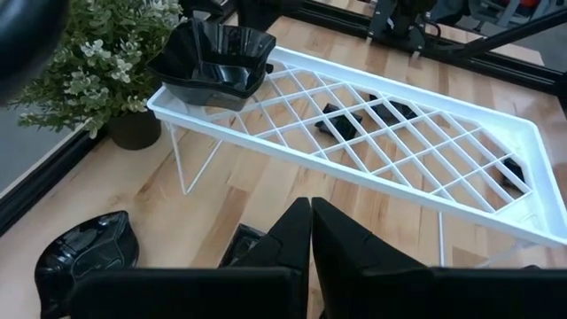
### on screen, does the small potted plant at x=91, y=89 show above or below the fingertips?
In the photo, the small potted plant at x=91, y=89 is above the fingertips.

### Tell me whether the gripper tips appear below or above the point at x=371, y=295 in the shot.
The gripper tips appear above the point at x=371, y=295 in the shot.

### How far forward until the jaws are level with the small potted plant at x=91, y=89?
Still 170 millimeters.

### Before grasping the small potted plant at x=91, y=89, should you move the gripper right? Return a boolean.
false

